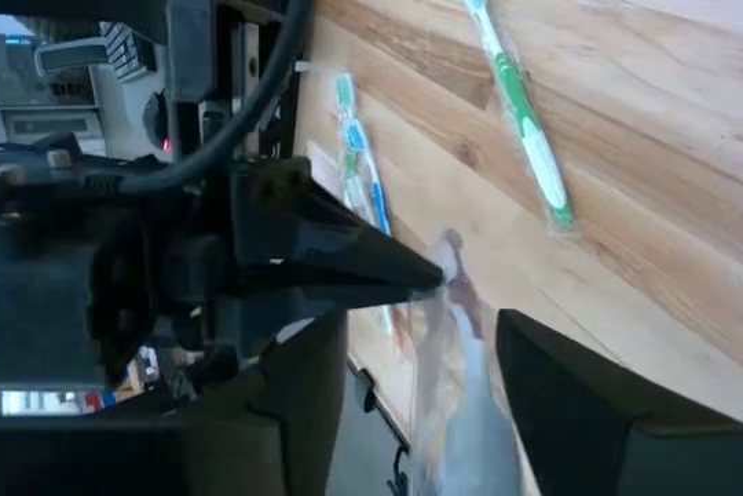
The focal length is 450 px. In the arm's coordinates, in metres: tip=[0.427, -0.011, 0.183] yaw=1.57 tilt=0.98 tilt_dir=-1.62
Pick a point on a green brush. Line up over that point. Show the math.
Green brush: pixel (524, 124)
Going straight down, the gripper lands at: (739, 219)
Gap right in the picture ≈ -0.123 m
Gap up in the picture ≈ 0.038 m
Picture right, in the arm's axes = (cos(yaw), sin(yaw)) = (cos(1.57), sin(1.57)) = (0.001, 1.000)
Picture up, in the arm's axes = (-sin(yaw), cos(yaw)) = (-1.000, 0.001)
Move = gap right × picture right + gap up × picture up = -0.123 × (0.001, 1.000) + 0.038 × (-1.000, 0.001) = (-0.038, -0.123) m
Target = tip + move = (0.427, -0.011) + (-0.038, -0.123) = (0.389, -0.134) m
Distance to move = √((-0.038)² + (-0.123)²) = 0.129 m
Already lined up (within 0.02 m)? 0.129 ≥ 0.02, so no
